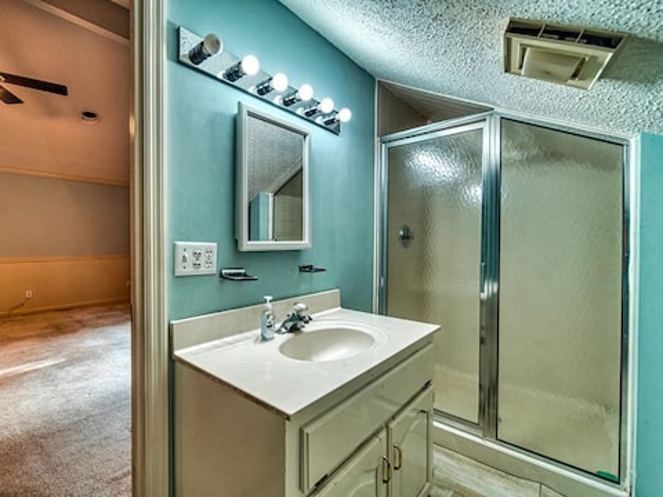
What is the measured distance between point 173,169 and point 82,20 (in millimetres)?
2641

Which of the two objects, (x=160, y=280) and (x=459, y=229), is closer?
(x=160, y=280)

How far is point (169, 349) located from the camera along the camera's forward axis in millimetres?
949

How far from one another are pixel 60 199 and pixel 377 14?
529 cm

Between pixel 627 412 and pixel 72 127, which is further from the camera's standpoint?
pixel 72 127

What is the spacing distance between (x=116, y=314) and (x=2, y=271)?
5.14 ft

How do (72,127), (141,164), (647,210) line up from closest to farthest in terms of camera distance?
1. (141,164)
2. (647,210)
3. (72,127)

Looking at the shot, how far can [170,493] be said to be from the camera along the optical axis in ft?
3.18

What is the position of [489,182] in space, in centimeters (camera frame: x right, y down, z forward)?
(82, -35, 171)

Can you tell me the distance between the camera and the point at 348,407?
843 mm

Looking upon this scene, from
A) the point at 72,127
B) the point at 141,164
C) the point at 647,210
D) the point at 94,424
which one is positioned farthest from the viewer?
the point at 72,127

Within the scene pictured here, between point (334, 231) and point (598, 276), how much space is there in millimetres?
1212

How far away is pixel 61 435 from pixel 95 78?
3252 mm

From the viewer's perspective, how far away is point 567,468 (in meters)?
1.54

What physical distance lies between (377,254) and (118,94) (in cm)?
341

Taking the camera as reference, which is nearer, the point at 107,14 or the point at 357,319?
the point at 357,319

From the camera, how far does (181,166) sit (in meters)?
0.99

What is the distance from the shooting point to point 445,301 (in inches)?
74.4

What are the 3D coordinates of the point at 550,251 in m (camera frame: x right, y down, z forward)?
(1.05, 0.02, 1.59)

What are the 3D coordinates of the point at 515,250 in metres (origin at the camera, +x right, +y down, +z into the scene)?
(0.93, 0.01, 1.67)

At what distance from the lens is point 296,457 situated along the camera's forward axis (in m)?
0.69

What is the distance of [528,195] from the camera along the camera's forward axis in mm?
1633

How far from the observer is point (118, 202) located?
4.88 meters
